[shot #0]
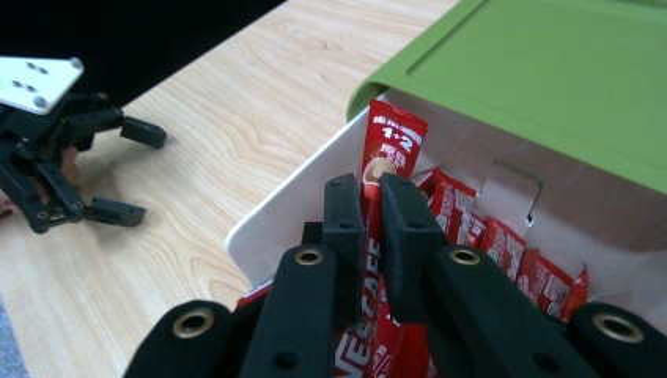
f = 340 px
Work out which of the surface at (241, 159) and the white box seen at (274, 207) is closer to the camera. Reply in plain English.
Of the two, the surface at (241, 159) and the white box seen at (274, 207), the one nearest the camera is the white box seen at (274, 207).
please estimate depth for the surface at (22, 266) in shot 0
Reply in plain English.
Seen from the camera, the surface at (22, 266) in shot 0 lies at a depth of 29.4 cm.
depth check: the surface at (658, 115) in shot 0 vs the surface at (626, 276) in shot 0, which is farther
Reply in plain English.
In terms of distance to the camera, between the surface at (658, 115) in shot 0 and the surface at (626, 276) in shot 0 the larger belongs to the surface at (626, 276) in shot 0.
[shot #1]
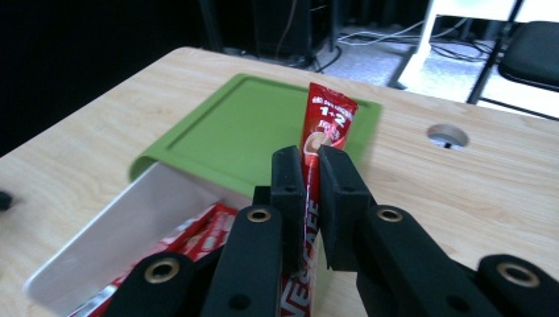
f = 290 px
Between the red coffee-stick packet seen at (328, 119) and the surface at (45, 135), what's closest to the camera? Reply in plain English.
Between the red coffee-stick packet seen at (328, 119) and the surface at (45, 135), the lens is nearest to the red coffee-stick packet seen at (328, 119).
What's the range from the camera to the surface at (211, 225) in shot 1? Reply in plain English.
The distance between the lens and the surface at (211, 225) in shot 1 is 23.2 cm.
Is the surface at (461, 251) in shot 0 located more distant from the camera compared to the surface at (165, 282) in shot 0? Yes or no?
no
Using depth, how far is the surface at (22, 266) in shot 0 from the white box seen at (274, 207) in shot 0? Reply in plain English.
The white box seen at (274, 207) in shot 0 lies at a distance from the surface at (22, 266) in shot 0 of about 28.7 cm.
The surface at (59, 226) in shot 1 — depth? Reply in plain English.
The z-distance from the camera to the surface at (59, 226) in shot 1 is 32.2 cm.
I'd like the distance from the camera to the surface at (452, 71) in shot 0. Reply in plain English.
The distance between the lens and the surface at (452, 71) in shot 0 is 16.2 cm.
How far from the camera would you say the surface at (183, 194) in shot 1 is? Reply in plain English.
From where the picture was taken, the surface at (183, 194) in shot 1 is about 24.3 cm away.
